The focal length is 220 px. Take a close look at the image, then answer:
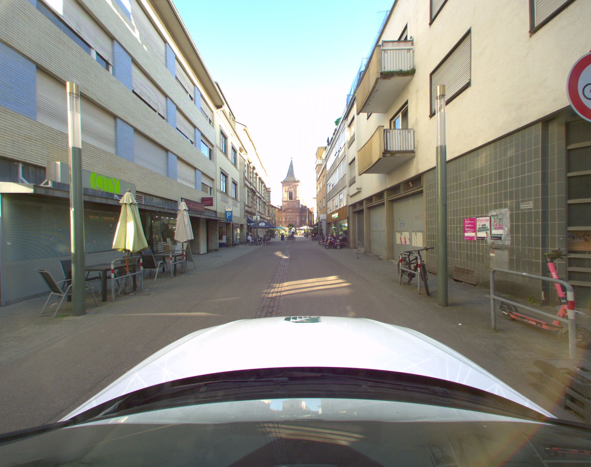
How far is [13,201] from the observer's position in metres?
5.00

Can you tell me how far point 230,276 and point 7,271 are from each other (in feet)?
16.5

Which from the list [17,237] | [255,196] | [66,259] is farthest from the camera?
[255,196]

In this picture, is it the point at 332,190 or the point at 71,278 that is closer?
the point at 71,278

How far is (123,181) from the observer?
293 inches

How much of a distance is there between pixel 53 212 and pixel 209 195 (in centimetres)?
1216

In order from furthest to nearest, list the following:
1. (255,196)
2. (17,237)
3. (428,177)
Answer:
(255,196) > (428,177) > (17,237)

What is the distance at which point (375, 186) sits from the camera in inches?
507

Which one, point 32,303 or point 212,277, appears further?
point 212,277

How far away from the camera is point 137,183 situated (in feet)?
30.0

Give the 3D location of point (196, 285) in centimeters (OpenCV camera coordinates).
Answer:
(-306, 156, 656)

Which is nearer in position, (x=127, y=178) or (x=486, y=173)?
(x=486, y=173)

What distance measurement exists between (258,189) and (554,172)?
4112 cm

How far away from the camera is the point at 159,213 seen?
10.8m

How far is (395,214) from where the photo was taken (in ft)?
37.7

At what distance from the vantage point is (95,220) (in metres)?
7.21

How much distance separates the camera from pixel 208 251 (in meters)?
18.5

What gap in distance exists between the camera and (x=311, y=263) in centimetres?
1092

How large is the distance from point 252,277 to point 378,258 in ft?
23.3

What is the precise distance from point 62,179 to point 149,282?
11.3 ft

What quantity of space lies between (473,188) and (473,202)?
1.23ft

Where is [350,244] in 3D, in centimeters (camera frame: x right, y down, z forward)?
(442, 103, 1928)

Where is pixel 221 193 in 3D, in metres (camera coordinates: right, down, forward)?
(-7.17, -3.50, 20.43)
